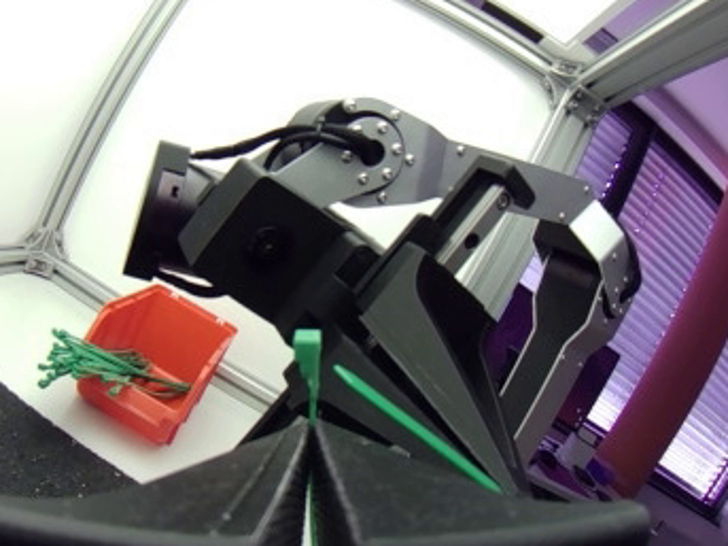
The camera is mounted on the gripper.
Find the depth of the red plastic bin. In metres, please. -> 0.694 m
